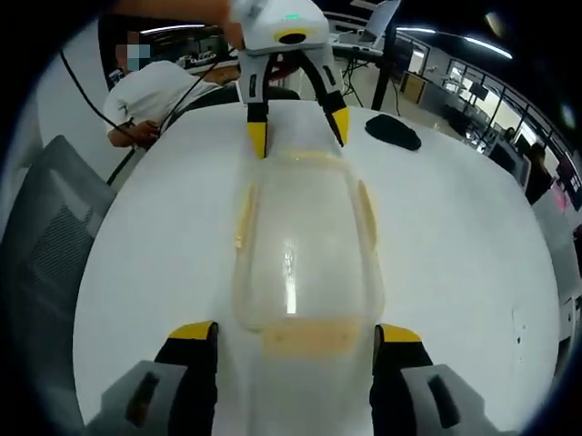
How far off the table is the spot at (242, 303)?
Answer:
0.0 cm
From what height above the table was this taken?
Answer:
13.9 cm
